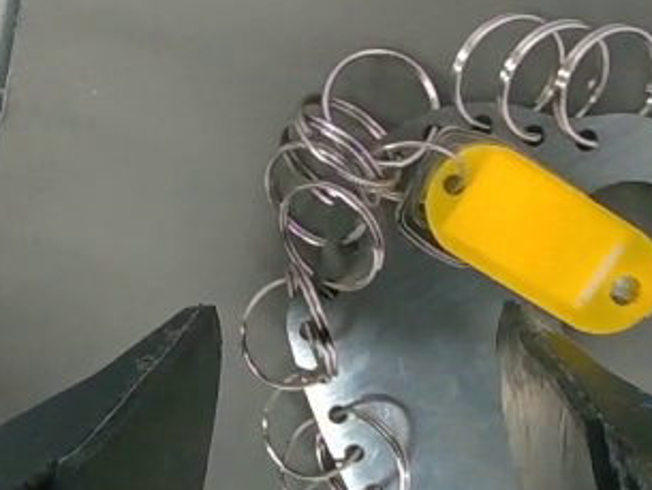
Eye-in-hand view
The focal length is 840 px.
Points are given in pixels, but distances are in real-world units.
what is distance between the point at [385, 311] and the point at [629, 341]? 5.0 centimetres
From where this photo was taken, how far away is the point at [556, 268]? 15.4 centimetres
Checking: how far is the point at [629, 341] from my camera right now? 16.9 centimetres
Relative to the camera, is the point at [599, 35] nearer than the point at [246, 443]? yes
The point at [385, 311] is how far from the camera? 17.0 centimetres
